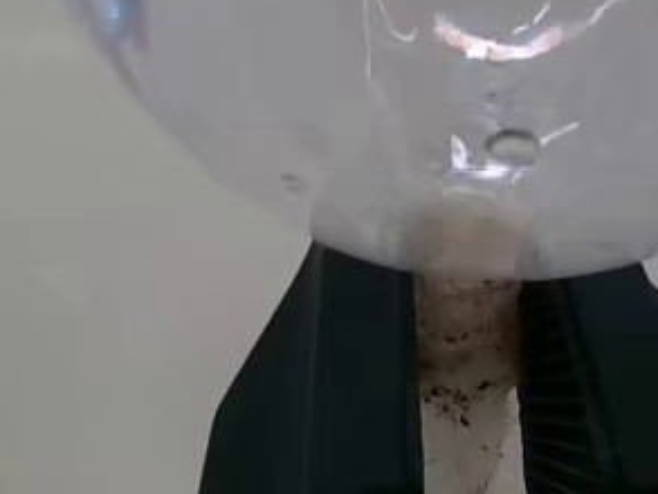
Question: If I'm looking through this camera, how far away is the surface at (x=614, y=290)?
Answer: Around 71mm.

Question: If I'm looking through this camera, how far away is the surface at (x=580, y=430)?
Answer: Around 66mm.

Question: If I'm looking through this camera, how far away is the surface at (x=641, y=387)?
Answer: Around 65mm.

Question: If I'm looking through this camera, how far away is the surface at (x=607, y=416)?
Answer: Around 64mm.

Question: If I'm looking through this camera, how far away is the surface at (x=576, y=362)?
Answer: Around 67mm.

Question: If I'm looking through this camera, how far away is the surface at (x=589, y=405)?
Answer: Around 65mm.

